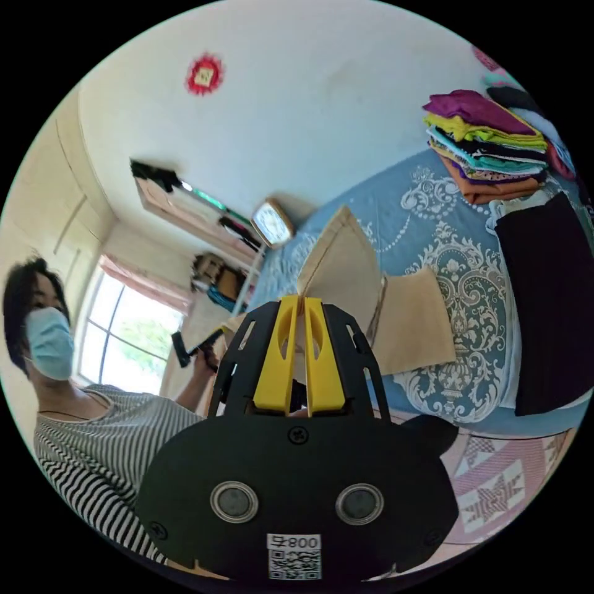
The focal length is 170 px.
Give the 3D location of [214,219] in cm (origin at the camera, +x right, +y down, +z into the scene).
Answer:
(-92.1, -89.9, 163.8)

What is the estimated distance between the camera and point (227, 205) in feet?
4.504

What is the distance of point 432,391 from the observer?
0.270 metres

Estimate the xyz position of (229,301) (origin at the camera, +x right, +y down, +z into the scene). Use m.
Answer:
(-1.182, -0.020, 2.804)

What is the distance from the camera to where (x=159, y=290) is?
8.808 feet

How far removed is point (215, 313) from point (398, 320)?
354.8 centimetres

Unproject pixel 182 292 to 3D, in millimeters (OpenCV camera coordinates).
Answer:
(-2251, -189, 2908)

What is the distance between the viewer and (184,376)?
9.751ft

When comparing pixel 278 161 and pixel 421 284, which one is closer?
pixel 421 284

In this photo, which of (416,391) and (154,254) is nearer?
(416,391)

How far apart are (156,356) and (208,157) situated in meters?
3.771

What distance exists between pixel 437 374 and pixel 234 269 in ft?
10.094

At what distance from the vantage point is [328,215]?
3.250 ft

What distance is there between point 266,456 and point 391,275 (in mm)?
560

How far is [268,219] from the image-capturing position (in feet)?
4.439

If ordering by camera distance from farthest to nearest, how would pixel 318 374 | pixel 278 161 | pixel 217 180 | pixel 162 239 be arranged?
pixel 162 239 → pixel 217 180 → pixel 278 161 → pixel 318 374

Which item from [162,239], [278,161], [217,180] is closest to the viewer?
[278,161]

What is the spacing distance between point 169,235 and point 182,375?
273.9 centimetres

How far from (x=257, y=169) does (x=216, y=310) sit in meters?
2.992

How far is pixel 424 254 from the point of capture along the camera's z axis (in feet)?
1.362

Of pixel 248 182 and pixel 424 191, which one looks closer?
pixel 424 191

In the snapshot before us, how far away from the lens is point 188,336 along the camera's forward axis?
3054 mm

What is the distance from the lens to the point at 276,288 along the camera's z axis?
1.180 m
